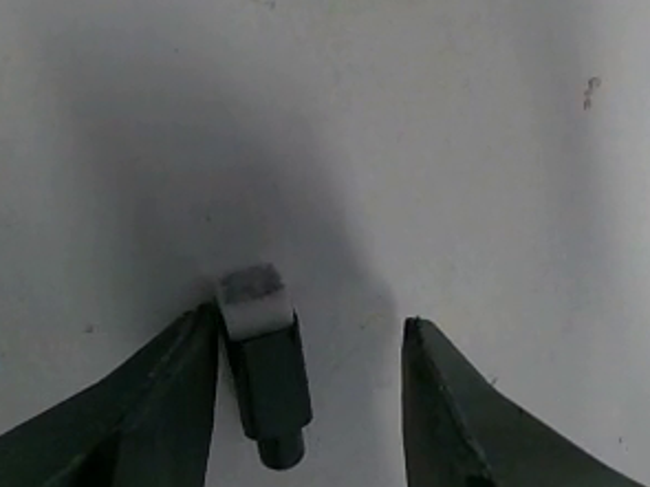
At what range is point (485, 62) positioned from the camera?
145 millimetres

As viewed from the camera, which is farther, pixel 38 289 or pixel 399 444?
pixel 399 444

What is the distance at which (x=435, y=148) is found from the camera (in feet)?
0.49

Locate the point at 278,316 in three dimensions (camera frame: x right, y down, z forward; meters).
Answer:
(-0.008, 0.012, 0.149)

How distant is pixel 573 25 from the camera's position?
147mm

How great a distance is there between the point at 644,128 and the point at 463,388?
0.266 ft

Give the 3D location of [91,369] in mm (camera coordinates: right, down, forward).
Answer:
(-41, 22, 151)

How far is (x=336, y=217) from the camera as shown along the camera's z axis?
151 millimetres

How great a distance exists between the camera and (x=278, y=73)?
13.5 centimetres

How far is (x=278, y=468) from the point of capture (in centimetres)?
16.7

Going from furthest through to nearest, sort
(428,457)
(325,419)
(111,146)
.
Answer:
(325,419)
(111,146)
(428,457)

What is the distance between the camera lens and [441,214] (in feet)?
0.52

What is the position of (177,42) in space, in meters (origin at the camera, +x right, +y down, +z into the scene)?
(-0.022, -0.030, 0.128)

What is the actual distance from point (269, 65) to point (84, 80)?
28mm

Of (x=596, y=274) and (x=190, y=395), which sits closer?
(x=190, y=395)

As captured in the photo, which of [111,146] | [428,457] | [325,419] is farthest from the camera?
[325,419]

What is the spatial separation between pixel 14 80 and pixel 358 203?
0.195ft

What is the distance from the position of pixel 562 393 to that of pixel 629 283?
0.03m

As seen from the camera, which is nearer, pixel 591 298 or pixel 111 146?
pixel 111 146

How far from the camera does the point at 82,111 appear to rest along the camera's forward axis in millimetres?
129

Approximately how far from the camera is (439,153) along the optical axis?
151 millimetres

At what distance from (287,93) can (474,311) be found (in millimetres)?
62

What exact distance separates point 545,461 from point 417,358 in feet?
0.13
